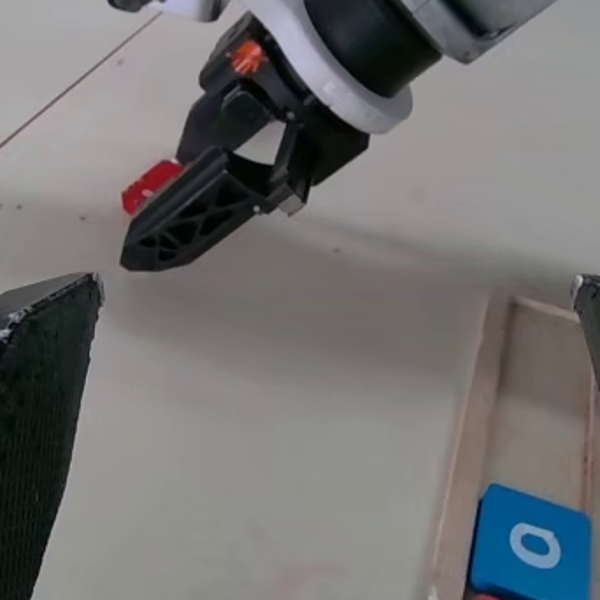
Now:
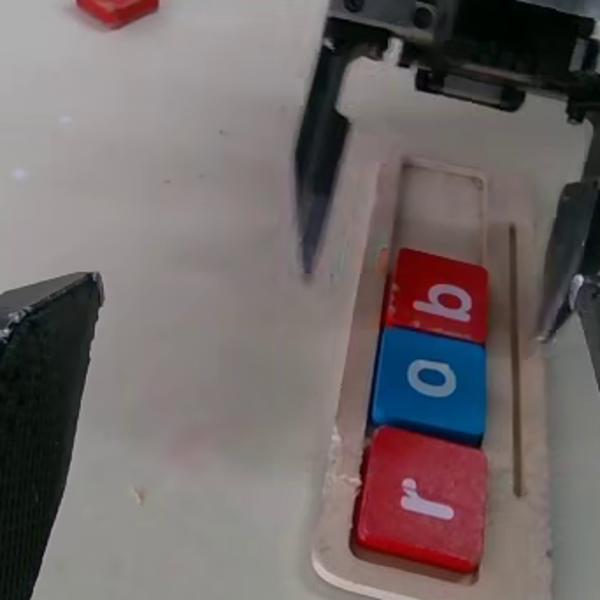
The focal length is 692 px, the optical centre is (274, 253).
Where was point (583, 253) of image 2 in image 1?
out of view
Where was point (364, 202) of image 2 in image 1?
[470, 340]
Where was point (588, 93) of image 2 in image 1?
moved
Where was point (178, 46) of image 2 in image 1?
hidden
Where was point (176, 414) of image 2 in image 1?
[274, 550]
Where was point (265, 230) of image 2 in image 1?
[371, 361]
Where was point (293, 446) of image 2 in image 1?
out of view
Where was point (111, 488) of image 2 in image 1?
out of view
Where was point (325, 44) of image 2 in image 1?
moved
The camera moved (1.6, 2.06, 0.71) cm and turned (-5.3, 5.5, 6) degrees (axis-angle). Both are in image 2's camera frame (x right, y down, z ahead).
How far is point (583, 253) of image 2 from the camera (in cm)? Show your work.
Match in image 1: out of view, so can't triangulate
Depth by eye ≈ 19.5 cm
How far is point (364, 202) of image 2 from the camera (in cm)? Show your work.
Match in image 1: (470, 340)
Lens distortion: small
With the camera's turn undone = (470, 340) rotated by (5.3, -5.5, -6) degrees = (403, 257)
Shift in y = 257 - 202 = 55 px
Pixels from centre = 257 - 253 = 4 px
Depth = (focal length * move down - pixels from centre * move ahead) / shift = (692 * 2.06 - 4 * 0.71) / 55 = (1425.52 - 2.84) / 55 = 1422.68 / 55 = 25.9 cm
